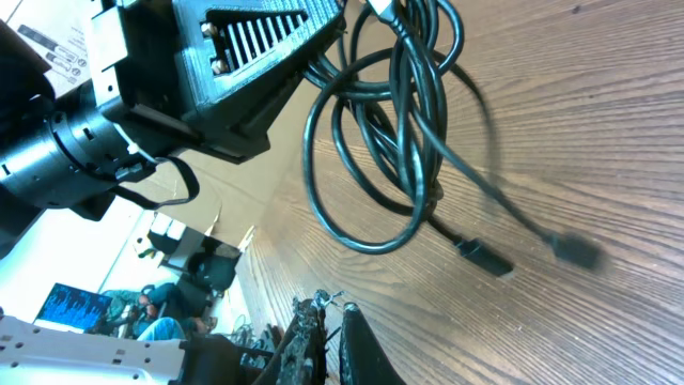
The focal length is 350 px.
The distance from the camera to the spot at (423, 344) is 351 millimeters.
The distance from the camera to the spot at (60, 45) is 764 millimeters.
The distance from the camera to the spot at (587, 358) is 239 millimeters.
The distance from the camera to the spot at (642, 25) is 320 millimeters.
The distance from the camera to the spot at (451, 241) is 379 millimeters.
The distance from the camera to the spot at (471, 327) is 318 millimeters.
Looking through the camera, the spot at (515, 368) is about 272 millimeters away.
